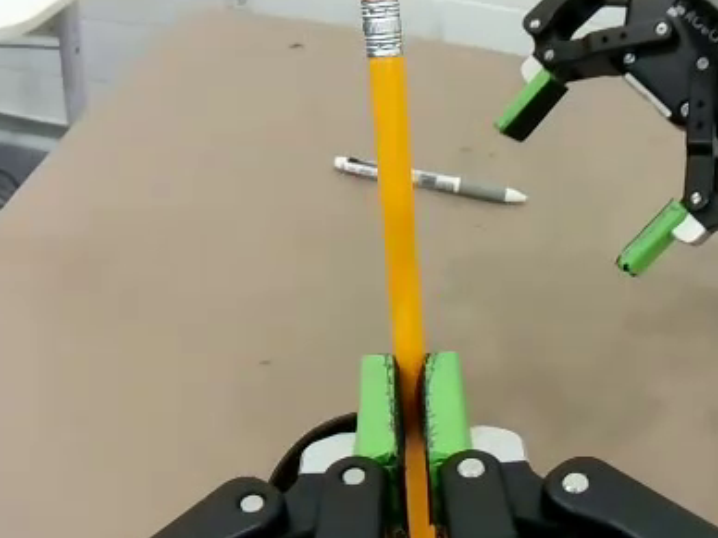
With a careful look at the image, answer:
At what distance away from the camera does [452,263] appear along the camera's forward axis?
0.420 m

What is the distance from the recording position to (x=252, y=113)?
1.741 ft

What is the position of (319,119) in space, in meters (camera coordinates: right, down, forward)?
(-0.033, -0.121, 0.532)

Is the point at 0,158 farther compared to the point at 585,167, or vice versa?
the point at 0,158

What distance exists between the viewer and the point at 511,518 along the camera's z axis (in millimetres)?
93

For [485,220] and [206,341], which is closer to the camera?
[206,341]

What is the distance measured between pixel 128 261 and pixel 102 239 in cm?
2.8

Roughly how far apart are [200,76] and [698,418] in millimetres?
479

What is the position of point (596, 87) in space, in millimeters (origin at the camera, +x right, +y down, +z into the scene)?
(245, -184, 642)

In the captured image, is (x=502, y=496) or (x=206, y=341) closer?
(x=502, y=496)

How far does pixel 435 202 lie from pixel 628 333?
162 millimetres

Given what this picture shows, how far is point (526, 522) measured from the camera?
0.320ft

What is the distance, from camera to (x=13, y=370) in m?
0.322

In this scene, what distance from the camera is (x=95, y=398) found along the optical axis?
31.8 cm

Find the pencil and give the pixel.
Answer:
(389, 171)

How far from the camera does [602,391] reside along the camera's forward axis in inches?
13.93

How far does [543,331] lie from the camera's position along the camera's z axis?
38.3cm

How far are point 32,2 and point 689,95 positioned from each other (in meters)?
0.711
